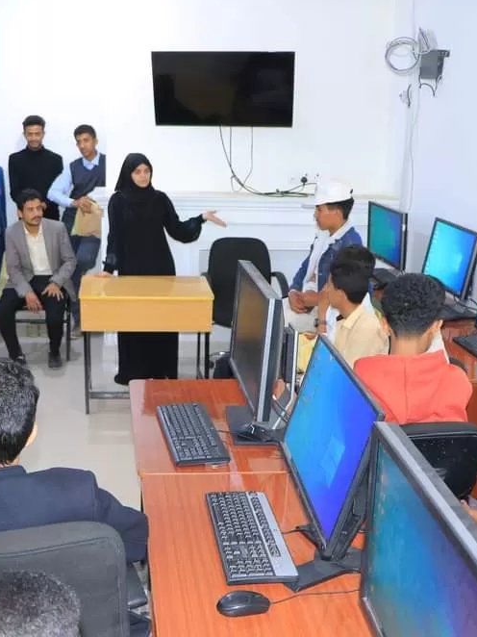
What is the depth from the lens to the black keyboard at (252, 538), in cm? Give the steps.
Opposite edges: (240, 491), (263, 583)
Real size parallel to the image plane ~ 23.7 cm
Size in the image = sqrt((263 - 240)**2 + (583 - 491)**2) = 95 px
Focal length ~ 870 px
Depth = focal length * real size / size in the image = 870 * 23.7 / 95 = 217.0 cm
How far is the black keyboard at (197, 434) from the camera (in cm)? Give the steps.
Opposite edges: (156, 407), (229, 460)
Real size parallel to the image plane ~ 29.7 cm
Size in the image = sqrt((229 - 156)**2 + (460 - 407)**2) = 90 px
Depth = focal length * real size / size in the image = 870 * 29.7 / 90 = 287.1 cm
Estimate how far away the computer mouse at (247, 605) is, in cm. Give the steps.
Opposite edges: (216, 605), (270, 601)
Real size parallel to the image plane ~ 11.9 cm
Size in the image = sqrt((270 - 216)**2 + (605 - 601)**2) = 54 px
Depth = focal length * real size / size in the image = 870 * 11.9 / 54 = 191.7 cm
